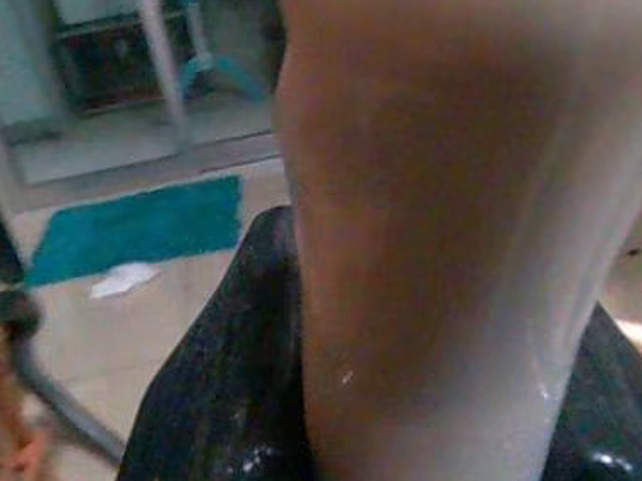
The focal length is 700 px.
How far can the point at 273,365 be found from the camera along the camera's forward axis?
60mm

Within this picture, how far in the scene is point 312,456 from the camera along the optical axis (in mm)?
61

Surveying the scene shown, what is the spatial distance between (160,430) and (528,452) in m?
0.030

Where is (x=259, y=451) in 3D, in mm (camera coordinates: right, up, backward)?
(-5, -16, -56)

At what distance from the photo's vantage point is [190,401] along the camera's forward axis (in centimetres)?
6.1

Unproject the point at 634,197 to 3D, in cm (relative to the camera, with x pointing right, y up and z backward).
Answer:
(2.6, 0.3, -5.6)

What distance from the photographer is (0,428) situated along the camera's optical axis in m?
0.796

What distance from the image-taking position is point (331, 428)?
2.36 inches

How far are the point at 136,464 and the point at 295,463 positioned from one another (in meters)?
0.014

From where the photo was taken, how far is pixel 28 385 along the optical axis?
95.9 centimetres

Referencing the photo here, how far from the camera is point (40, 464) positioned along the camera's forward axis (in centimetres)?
79.4

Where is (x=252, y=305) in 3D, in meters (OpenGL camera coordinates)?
(-0.006, -0.006, -0.066)

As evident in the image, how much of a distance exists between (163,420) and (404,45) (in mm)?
37

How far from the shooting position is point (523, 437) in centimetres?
5.6

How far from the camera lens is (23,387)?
965 mm
